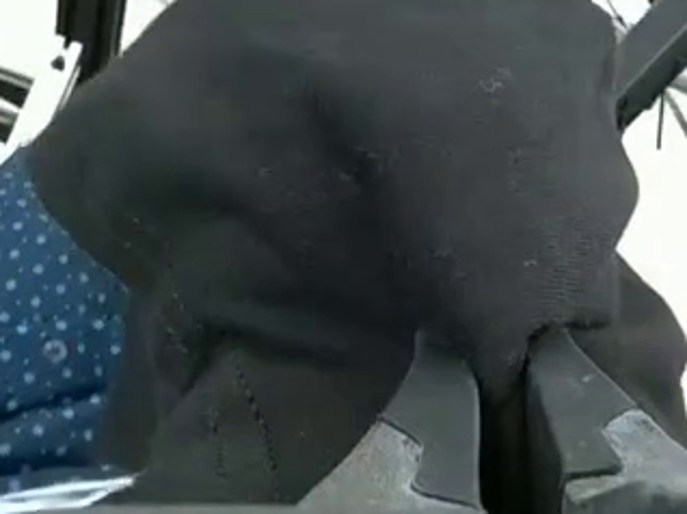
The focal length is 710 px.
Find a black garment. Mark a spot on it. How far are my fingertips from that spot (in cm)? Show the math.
Where the fingertips would meet: at (465, 366), depth ≈ 10.9 cm
Black garment: at (333, 167), depth ≈ 11.0 cm
Forward = object depth - fingertip depth = 11.0 - 10.9 = 0.1 cm
Right of the fingertips ≈ -2.0 cm
Down from the fingertips ≈ -3.1 cm
Total distance = sqrt(forward^2 + right^2 + down^2) = sqrt(0.1^2 + (-2.0)^2 + (-3.1)^2) = 3.7 cm
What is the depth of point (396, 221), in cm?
10.3
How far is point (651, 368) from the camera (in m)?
0.114
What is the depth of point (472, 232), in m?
0.101
